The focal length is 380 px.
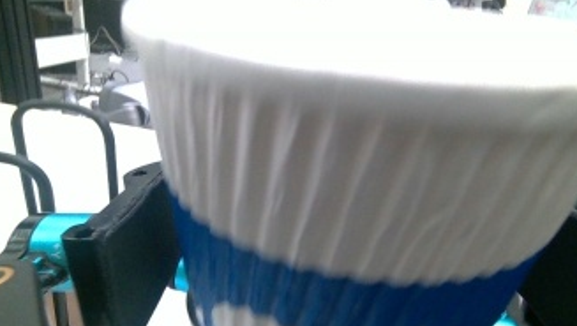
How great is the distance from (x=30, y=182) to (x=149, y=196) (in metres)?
0.250

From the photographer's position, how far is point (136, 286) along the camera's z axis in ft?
0.245

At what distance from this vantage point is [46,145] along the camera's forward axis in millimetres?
483

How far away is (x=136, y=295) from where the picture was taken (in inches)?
2.94

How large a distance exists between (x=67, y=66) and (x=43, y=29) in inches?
10.31

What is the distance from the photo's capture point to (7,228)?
331 mm

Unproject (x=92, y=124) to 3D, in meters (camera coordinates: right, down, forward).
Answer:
(-0.285, -0.056, 0.566)

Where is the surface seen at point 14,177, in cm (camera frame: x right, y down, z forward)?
(-28.7, 1.5, 40.6)

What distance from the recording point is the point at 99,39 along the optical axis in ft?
11.860

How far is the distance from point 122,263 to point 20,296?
0.016 m

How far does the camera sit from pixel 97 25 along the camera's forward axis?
359.7 centimetres

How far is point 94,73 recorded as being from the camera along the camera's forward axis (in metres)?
2.901

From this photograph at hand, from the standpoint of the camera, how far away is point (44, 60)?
7.122 feet

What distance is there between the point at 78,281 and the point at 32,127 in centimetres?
55.7

